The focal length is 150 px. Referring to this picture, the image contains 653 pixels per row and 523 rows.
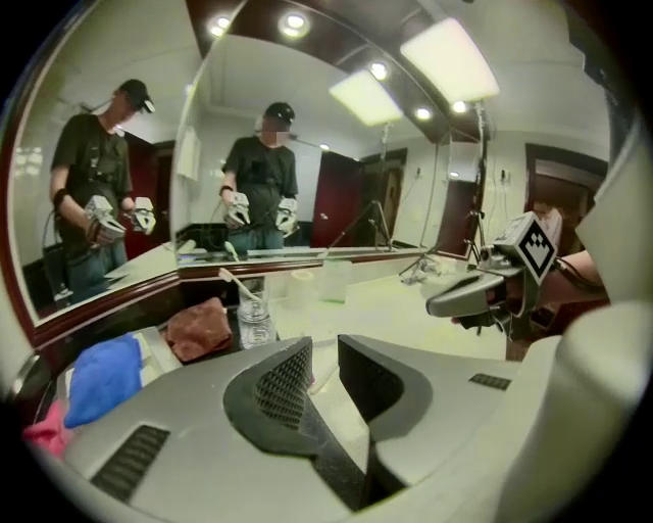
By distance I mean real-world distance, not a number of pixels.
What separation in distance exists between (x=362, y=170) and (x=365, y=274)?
1987 mm

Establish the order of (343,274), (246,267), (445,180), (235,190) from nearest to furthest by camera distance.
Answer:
1. (246,267)
2. (343,274)
3. (235,190)
4. (445,180)

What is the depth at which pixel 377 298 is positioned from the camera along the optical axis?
560 mm

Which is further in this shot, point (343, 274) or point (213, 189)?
point (213, 189)

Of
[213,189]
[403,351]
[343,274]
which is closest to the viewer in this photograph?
[403,351]

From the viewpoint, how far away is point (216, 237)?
4.792 ft

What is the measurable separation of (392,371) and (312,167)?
2151 millimetres

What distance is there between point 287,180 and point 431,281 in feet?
3.704

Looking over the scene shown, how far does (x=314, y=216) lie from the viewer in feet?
6.293

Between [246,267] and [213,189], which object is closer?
[246,267]

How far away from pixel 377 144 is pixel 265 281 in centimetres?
234.9

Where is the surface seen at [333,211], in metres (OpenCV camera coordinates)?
(0.138, -0.656, 2.015)

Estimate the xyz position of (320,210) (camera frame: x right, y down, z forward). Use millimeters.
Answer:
(-26, -642, 1931)

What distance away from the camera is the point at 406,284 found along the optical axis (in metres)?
0.719

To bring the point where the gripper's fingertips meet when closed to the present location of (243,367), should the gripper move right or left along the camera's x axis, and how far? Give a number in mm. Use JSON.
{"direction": "left", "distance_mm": 48}

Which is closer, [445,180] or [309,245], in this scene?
[445,180]

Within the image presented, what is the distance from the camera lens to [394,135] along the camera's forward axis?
1382 mm

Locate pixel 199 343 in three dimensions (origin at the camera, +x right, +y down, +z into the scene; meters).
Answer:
(-0.254, 0.172, 0.243)

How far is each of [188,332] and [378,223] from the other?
108.7 cm

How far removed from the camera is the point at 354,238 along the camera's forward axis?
88.39 inches

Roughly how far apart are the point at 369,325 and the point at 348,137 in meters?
2.209

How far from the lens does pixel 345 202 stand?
6.739 feet

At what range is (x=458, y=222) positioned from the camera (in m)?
1.120

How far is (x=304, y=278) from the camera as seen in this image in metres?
0.437

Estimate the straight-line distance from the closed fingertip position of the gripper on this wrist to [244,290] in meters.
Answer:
0.299

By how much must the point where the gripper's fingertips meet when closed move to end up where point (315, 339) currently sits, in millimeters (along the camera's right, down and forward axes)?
(-24, 127, 216)

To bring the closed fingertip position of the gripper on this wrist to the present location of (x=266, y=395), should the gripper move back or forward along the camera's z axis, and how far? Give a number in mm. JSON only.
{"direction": "back", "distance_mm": 51}
